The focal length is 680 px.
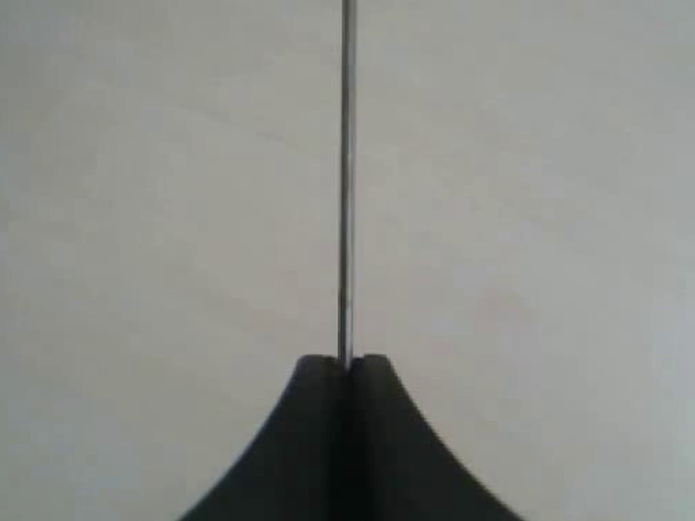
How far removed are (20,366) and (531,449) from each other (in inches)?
6.94

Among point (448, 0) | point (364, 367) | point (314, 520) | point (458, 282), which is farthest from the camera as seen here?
point (458, 282)

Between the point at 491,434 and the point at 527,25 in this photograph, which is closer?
the point at 527,25

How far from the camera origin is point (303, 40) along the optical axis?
0.693ft

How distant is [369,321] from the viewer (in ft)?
0.763

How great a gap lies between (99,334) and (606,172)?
0.576 ft

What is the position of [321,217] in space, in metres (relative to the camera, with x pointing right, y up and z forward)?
(-0.008, 0.014, 0.224)

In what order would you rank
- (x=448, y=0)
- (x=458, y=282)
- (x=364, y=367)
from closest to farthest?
(x=364, y=367)
(x=448, y=0)
(x=458, y=282)

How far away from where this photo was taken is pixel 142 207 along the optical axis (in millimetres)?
222

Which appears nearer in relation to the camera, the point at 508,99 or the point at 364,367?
the point at 364,367

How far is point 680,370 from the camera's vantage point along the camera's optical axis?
238 millimetres

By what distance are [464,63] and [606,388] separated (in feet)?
0.394

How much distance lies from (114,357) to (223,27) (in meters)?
0.115

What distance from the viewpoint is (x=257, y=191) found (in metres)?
0.222

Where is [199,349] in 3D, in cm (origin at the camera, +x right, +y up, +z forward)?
(-5.0, -3.0, 23.4)

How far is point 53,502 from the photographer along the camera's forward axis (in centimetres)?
24.5

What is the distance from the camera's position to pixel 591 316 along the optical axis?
0.233 m

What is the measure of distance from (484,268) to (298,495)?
0.163 meters

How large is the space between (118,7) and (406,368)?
14.9 centimetres

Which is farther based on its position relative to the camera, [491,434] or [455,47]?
[491,434]

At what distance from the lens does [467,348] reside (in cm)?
23.5

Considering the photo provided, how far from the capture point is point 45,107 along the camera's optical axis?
0.214 m

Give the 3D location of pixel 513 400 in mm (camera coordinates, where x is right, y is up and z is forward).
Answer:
(57, -48, 240)
